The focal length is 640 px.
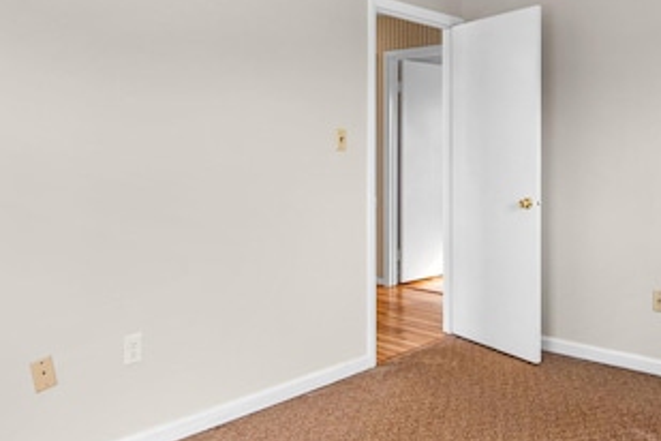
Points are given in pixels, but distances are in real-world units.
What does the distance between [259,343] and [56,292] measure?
97 cm

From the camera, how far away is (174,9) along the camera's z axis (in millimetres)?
2784

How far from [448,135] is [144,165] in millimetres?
2117

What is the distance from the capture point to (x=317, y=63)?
10.9 ft

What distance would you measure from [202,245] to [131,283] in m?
0.34

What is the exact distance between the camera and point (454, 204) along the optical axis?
4188 mm

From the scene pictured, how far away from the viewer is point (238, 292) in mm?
3113

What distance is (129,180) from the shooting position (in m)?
2.73

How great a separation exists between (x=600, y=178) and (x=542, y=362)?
44.4 inches

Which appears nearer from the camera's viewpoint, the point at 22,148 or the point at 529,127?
the point at 22,148

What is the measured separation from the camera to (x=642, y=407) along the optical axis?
9.75 ft

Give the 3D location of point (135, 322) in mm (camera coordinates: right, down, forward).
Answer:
(-764, 395, 2806)

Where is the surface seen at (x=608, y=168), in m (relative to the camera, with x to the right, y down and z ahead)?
(1.62, -0.30, 3.50)

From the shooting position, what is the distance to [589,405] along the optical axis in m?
3.05

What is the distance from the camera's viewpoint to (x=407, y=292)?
5.58 m

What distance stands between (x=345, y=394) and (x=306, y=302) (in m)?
0.50

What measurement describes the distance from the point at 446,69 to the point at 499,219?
1.08 m

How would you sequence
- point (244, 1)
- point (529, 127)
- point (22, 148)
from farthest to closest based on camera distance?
1. point (529, 127)
2. point (244, 1)
3. point (22, 148)

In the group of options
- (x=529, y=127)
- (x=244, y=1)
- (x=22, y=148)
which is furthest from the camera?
(x=529, y=127)

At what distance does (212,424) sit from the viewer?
3.07 meters

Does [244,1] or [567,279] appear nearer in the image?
[244,1]

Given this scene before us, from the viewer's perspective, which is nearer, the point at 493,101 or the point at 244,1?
the point at 244,1

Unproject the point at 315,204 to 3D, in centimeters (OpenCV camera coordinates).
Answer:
(-6, -9, 339)
